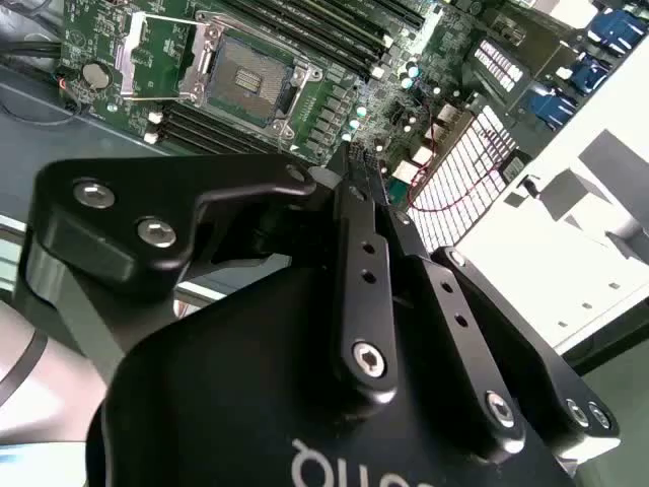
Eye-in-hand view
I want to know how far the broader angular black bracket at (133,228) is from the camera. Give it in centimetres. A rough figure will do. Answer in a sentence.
In this image, the depth of the broader angular black bracket at (133,228) is roughly 7 cm.
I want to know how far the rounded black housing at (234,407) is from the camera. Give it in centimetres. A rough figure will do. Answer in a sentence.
In this image, the depth of the rounded black housing at (234,407) is roughly 6 cm.
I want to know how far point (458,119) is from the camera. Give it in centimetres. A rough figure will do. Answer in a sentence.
In this image, the depth of point (458,119) is roughly 32 cm.
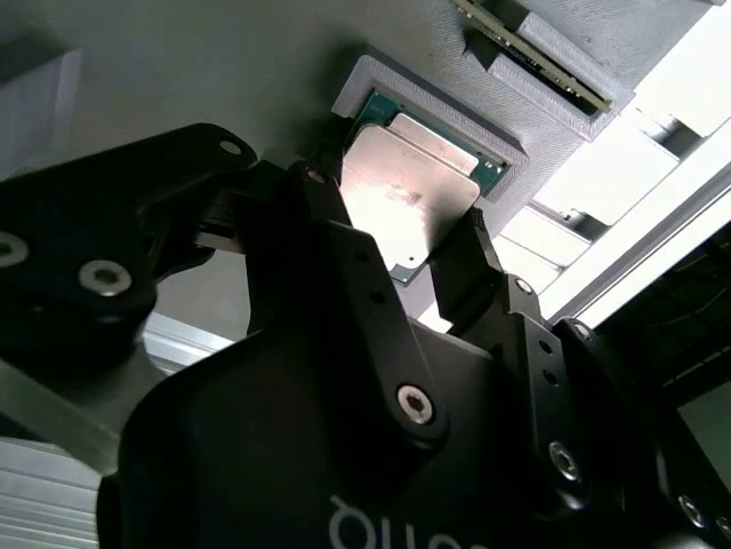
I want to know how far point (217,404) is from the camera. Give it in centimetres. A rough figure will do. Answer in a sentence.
In this image, the depth of point (217,404) is roughly 6 cm.
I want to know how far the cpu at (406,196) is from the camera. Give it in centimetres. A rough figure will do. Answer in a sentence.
In this image, the depth of the cpu at (406,196) is roughly 14 cm.
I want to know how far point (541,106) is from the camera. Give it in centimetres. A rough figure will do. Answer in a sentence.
In this image, the depth of point (541,106) is roughly 11 cm.
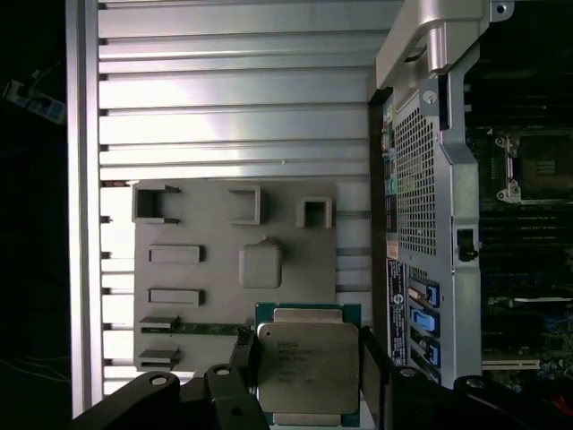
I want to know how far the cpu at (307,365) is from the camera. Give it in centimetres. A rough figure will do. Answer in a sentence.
In this image, the depth of the cpu at (307,365) is roughly 15 cm.
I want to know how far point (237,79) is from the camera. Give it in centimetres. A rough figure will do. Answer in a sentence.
In this image, the depth of point (237,79) is roughly 39 cm.
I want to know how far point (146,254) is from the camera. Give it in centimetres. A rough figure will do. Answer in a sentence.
In this image, the depth of point (146,254) is roughly 38 cm.
